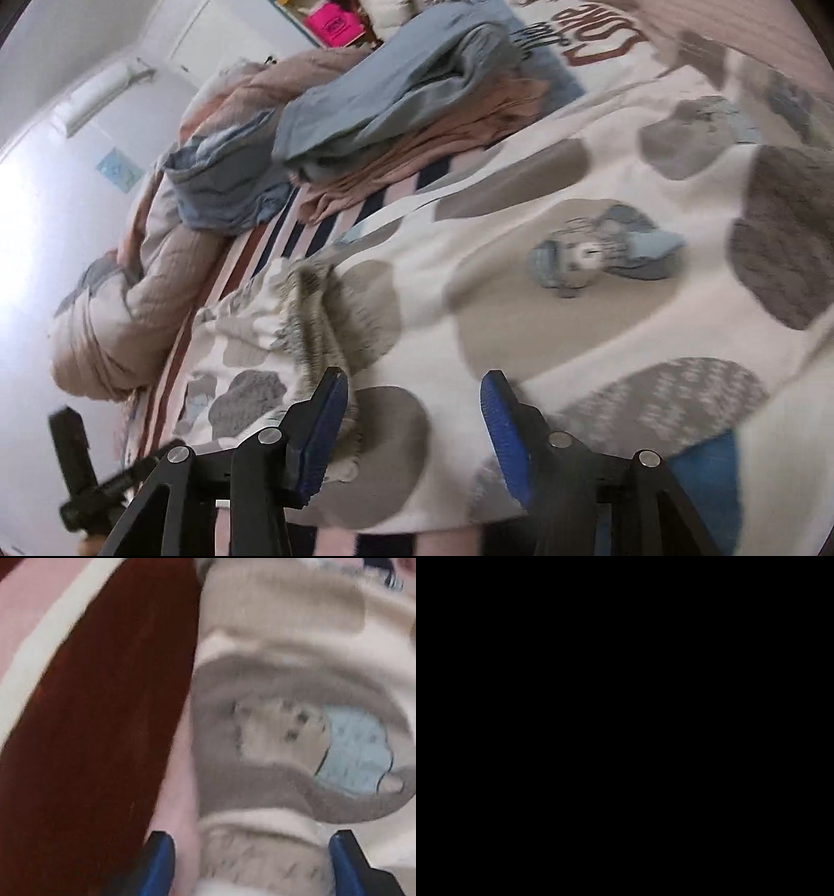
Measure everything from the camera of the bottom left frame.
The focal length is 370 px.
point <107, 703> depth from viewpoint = 6.4 inches.
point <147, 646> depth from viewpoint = 7.2 inches.
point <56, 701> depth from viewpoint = 6.3 inches.
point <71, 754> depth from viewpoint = 5.7 inches.
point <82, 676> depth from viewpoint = 6.6 inches.
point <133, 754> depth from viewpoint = 5.9 inches.
